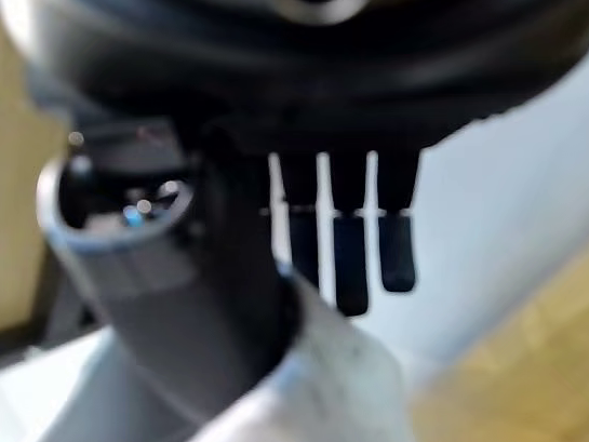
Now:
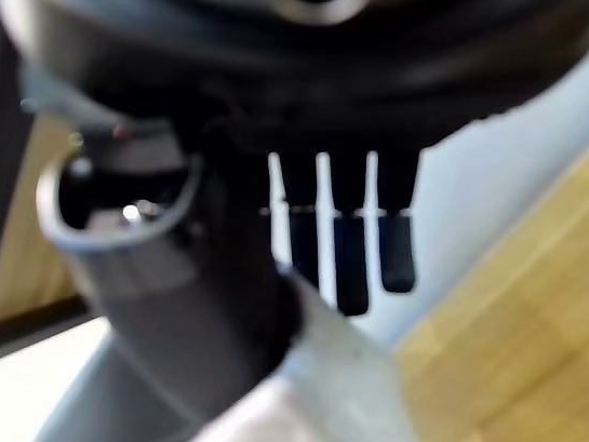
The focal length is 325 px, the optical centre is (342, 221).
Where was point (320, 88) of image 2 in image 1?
on the gripper
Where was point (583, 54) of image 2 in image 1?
on the gripper
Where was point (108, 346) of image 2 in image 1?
on the gripper
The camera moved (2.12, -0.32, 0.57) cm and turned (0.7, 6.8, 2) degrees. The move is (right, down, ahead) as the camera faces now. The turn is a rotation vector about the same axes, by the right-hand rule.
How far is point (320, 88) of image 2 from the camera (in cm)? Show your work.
Same point in image 1: it moves with the camera, so can't triangulate
Depth ≈ 5.2 cm
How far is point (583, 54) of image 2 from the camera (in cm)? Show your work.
Same point in image 1: it moves with the camera, so can't triangulate
Depth ≈ 5.8 cm
